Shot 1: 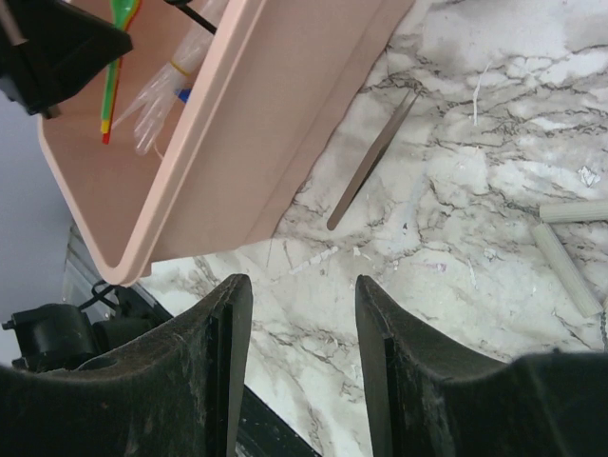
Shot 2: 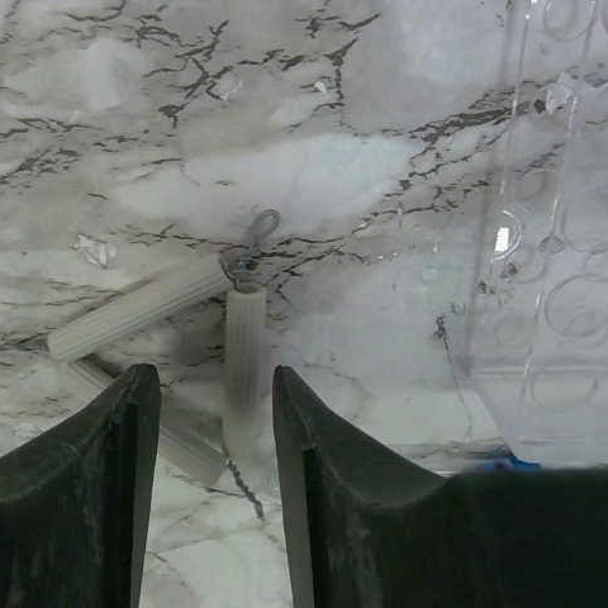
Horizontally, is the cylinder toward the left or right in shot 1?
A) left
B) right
B)

